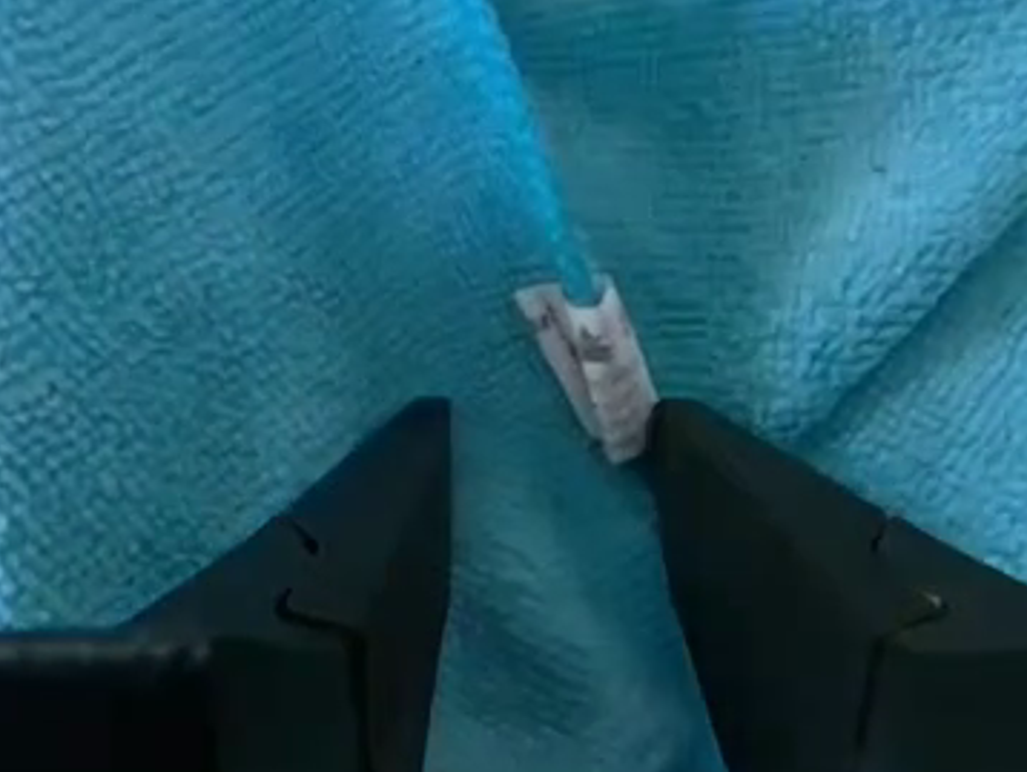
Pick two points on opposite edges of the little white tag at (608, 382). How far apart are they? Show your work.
True span ≈ 2.1 cm
Endpoints: (562, 288), (641, 447)
Span in the image = sqrt((641 - 562)^2 + (447 - 288)^2) = 178 px
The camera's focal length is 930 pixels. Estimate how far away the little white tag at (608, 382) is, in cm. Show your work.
Depth = focal length * true span / span in the image = 930 * 2.1 / 178 = 11.0 cm
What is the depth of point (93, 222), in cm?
9.3
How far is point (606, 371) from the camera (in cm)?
10.5
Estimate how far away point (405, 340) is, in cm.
10.4
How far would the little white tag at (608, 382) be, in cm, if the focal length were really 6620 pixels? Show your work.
Depth = focal length * true span / span in the image = 6620 * 2.1 / 178 = 78.1 cm
